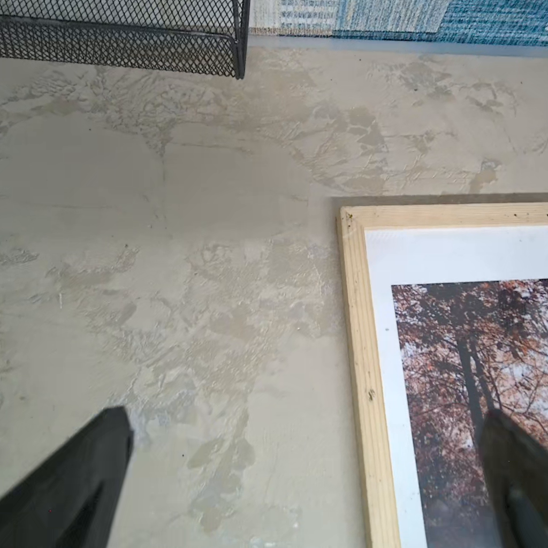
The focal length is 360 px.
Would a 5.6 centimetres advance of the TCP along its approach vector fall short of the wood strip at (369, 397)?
Yes.
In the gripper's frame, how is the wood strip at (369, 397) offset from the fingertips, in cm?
5.5 centimetres to the right, 15.9 centimetres down, 13.7 centimetres forward.
